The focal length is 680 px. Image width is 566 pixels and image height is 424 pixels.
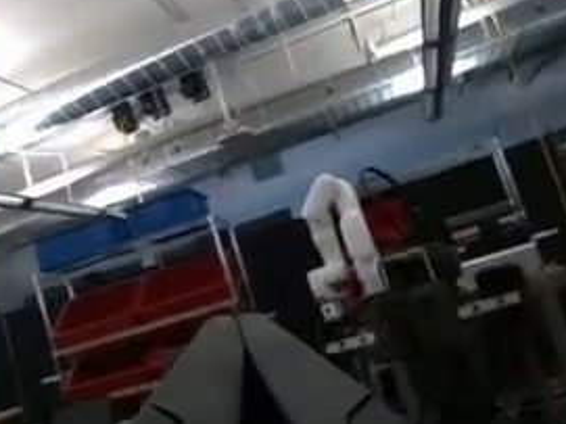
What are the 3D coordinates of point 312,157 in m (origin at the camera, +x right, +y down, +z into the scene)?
(0.189, -0.387, 4.968)

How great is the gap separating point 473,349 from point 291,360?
1.863 feet

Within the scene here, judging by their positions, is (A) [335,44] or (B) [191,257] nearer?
(B) [191,257]

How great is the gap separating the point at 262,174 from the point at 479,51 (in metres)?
1.670

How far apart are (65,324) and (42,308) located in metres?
0.436

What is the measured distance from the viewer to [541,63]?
4.918m

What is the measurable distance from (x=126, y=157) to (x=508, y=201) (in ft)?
8.582

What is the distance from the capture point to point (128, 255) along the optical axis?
13.072 feet

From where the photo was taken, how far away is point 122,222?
155.77 inches

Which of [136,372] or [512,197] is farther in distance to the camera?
[512,197]

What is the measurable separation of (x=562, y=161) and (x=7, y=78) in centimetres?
359.2

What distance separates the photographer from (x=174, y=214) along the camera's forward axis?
393.5 cm

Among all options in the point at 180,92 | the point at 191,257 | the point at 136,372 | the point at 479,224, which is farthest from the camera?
the point at 180,92

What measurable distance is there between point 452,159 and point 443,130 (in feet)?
0.714

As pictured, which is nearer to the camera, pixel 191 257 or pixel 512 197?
pixel 191 257

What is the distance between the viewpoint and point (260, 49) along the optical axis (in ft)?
14.526

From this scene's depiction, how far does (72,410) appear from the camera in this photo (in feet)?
9.740

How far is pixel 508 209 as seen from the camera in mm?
4415

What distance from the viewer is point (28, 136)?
14.516ft

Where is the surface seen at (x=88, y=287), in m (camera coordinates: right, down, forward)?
(-1.182, 0.457, 3.980)

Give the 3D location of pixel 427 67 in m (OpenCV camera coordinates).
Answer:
(0.956, -0.979, 4.843)

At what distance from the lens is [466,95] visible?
4946mm

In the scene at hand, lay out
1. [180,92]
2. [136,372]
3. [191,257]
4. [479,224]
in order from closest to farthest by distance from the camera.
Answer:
[136,372] → [191,257] → [479,224] → [180,92]
